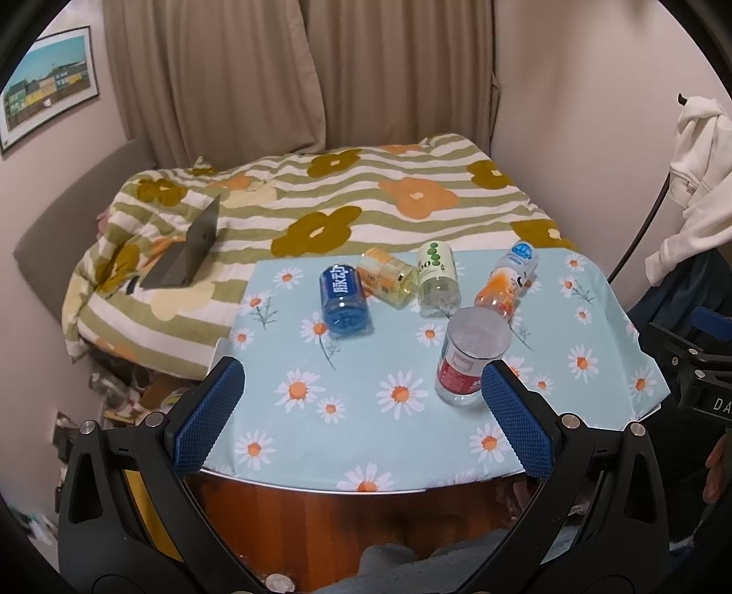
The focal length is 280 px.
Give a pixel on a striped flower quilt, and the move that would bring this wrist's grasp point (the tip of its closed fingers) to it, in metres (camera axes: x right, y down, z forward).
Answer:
(343, 201), offset (-0.072, -0.316, 0.851)

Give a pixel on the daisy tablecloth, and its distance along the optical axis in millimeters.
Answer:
(366, 411), 323 millimeters

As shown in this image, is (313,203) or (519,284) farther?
(313,203)

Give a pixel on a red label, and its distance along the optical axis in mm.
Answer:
[467, 361], 243 mm

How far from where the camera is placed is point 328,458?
280mm

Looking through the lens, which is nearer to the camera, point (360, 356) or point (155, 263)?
point (360, 356)

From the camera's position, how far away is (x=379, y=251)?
1.458 feet

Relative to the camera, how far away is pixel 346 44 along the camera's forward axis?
108.8 cm

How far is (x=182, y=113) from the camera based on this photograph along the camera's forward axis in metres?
1.196

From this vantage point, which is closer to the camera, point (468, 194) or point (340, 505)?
point (340, 505)

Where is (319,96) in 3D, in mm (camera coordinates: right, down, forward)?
(-221, -913, 1177)

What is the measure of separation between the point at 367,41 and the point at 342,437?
162.7 centimetres

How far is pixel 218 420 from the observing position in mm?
82

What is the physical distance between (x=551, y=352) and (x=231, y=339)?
1.628 feet

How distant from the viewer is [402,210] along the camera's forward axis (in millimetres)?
944

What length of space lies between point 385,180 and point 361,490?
1026mm

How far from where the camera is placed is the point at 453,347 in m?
0.249

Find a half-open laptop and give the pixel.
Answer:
(188, 256)

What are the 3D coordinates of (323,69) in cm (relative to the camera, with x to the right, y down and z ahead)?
(-21.1, -108.8, 115.3)

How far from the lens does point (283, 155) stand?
1.423 meters

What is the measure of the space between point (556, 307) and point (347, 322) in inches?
14.05
